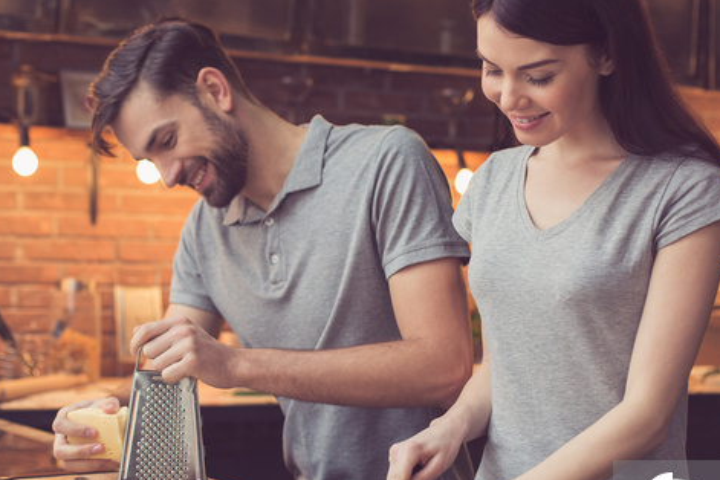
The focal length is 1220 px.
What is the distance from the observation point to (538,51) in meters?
1.59

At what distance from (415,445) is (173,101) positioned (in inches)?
34.5

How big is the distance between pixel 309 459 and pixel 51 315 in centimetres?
203

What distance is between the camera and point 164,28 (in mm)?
2242

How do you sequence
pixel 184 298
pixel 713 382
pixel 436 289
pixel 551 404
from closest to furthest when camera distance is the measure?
pixel 551 404, pixel 436 289, pixel 184 298, pixel 713 382

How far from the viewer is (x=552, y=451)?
65.0 inches

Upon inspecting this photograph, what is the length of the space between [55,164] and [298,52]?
2.85 feet

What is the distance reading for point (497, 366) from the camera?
1728 millimetres

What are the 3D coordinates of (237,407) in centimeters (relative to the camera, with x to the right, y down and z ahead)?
(-34, 46, 337)

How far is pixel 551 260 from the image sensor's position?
64.2 inches

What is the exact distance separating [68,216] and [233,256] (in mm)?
1851

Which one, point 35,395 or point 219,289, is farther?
point 35,395

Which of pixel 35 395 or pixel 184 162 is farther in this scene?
pixel 35 395

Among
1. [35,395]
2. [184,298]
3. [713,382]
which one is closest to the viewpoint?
[184,298]

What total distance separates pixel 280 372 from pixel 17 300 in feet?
7.18

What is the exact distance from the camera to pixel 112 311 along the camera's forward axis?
4034 mm

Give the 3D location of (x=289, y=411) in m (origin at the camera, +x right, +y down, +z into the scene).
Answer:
(-0.13, 0.31, 2.20)

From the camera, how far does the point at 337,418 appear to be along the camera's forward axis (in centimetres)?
212

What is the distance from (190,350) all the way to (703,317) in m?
0.74

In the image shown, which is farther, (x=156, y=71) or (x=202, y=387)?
(x=202, y=387)

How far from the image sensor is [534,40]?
5.22 feet

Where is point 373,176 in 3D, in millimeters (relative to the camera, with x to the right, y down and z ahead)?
(24, -111, 2130)

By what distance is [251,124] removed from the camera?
227 cm
